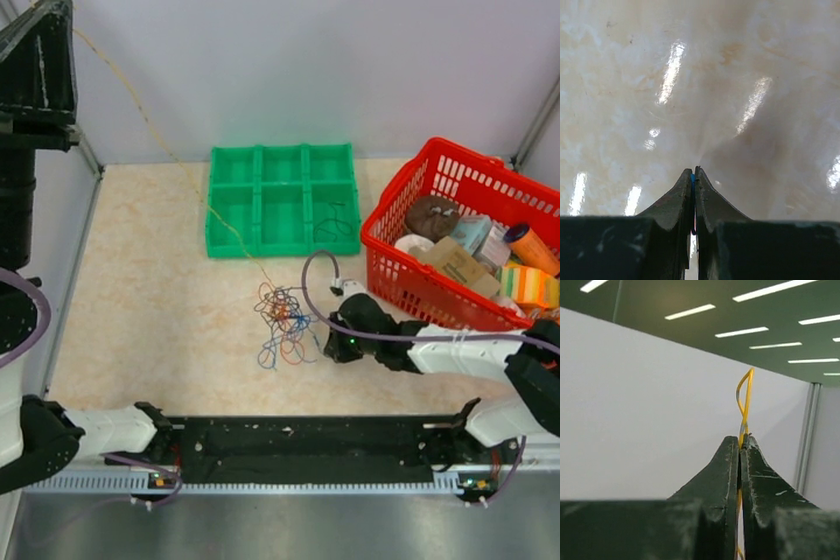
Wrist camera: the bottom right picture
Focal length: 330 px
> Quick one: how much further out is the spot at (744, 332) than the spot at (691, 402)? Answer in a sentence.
The spot at (744, 332) sits 37.8 centimeters further back.
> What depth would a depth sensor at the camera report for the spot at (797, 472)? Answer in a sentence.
I'd estimate 104.4 centimeters.
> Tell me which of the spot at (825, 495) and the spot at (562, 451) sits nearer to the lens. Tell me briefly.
Closer: the spot at (562, 451)
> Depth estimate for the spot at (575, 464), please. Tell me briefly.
67.0 centimeters from the camera.
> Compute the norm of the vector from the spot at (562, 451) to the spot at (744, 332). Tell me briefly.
Somewhere around 74.1 centimeters.
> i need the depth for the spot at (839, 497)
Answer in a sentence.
It's about 94.0 centimeters away.
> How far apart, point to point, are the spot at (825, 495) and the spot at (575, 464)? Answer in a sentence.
I get 70.7 centimeters.
